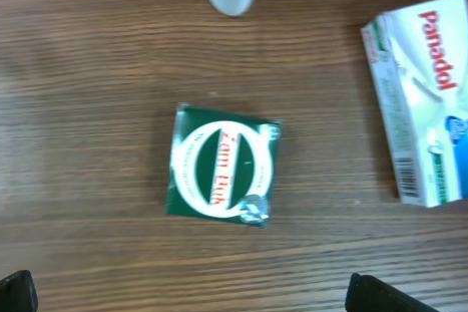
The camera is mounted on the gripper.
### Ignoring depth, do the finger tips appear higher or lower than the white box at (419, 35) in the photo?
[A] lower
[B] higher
[A] lower

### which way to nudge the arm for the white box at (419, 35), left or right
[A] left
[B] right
[B] right

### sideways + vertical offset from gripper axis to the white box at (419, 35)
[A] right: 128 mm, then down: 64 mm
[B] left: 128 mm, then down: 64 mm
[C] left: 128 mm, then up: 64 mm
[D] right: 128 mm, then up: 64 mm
[D] right: 128 mm, then up: 64 mm

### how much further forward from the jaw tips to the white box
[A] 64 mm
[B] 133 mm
[B] 133 mm

